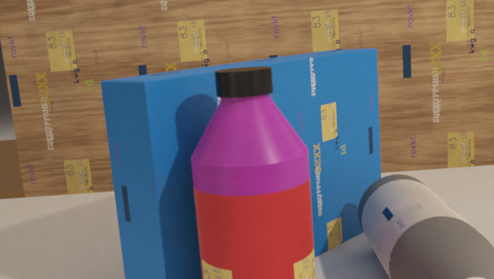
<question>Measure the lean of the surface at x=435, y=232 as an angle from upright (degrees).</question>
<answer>60</answer>
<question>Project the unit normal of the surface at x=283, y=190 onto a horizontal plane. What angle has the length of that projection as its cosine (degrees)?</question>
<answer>2</answer>
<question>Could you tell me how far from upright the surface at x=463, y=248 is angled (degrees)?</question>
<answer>63</answer>
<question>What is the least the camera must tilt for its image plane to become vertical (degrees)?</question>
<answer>11</answer>
